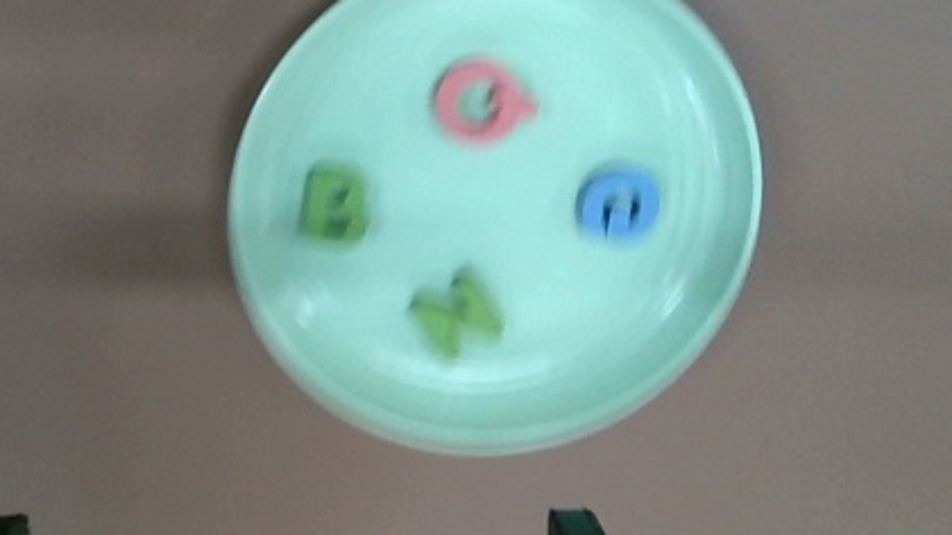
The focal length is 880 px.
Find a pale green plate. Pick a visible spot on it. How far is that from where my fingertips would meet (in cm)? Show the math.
Where the fingertips would meet: at (289, 527), depth ~ 16.4 cm
Pale green plate: at (486, 273), depth ~ 35.9 cm
Forward = object depth - fingertip depth = 35.9 - 16.4 = 19.5 cm
Right of the fingertips ~ 6.7 cm
Down from the fingertips ~ -3.3 cm
Distance = sqrt(forward**2 + right**2 + down**2) = sqrt(19.5**2 + 6.7**2 + (-3.3)**2) = 20.9 cm
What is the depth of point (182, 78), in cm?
33.6
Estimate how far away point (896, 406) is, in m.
0.384
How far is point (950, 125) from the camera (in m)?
0.342
